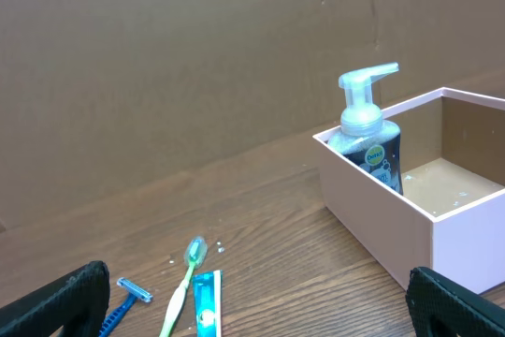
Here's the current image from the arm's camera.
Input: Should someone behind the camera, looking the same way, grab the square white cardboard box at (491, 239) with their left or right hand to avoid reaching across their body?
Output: right
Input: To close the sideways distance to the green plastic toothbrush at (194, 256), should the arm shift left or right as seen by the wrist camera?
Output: left
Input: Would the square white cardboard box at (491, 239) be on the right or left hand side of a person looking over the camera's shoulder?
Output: right
